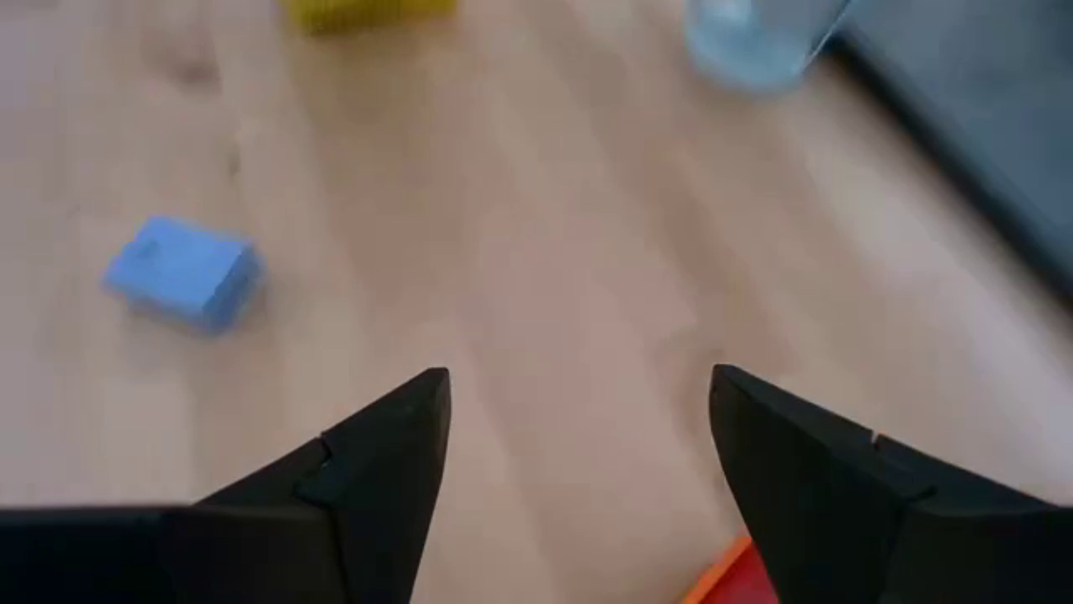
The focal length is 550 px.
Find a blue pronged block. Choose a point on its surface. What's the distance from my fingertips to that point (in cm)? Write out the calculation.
Where the fingertips would meet: at (587, 393), depth ≈ 10.9 cm
Blue pronged block: at (185, 270), depth ≈ 27.4 cm
Forward = object depth − fingertip depth = 27.4 − 10.9 = 16.5 cm
Right of the fingertips ≈ -18.7 cm
Down from the fingertips ≈ -3.3 cm
Straight-line distance = √(forward² + right² + down²) = √(16.5² + (-18.7)² + (-3.3)²) = 25.2 cm
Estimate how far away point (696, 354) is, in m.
0.315
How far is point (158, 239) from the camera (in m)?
0.279
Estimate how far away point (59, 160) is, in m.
0.328
